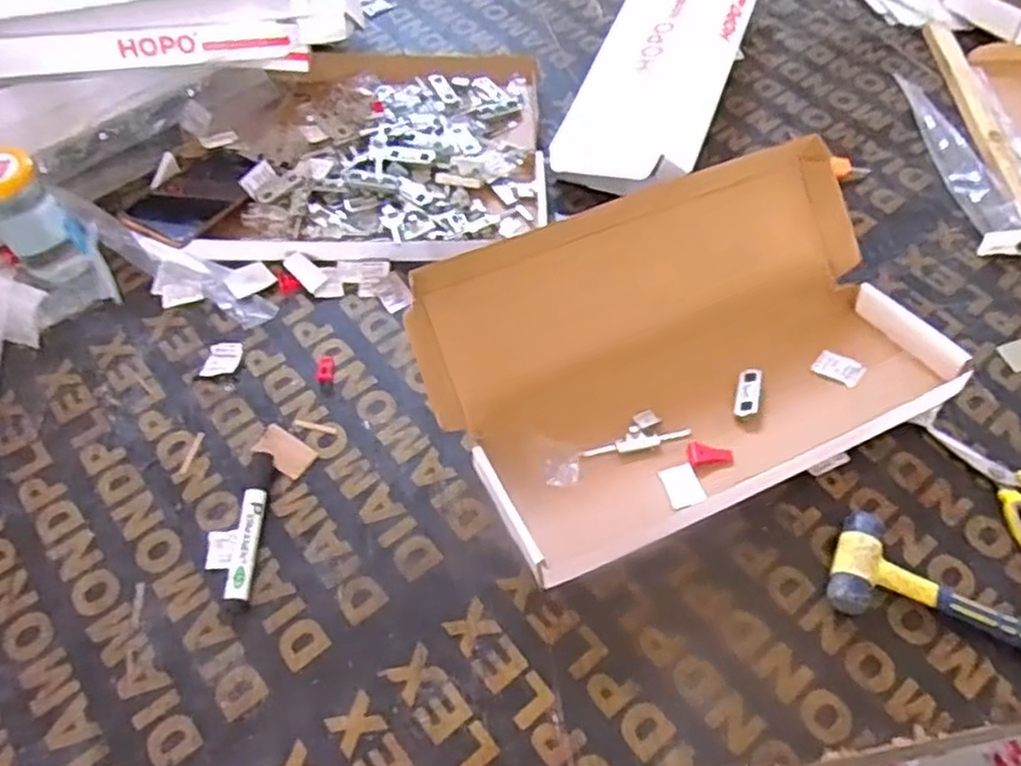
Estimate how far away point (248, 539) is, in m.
0.584
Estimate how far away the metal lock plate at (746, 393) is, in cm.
65.4
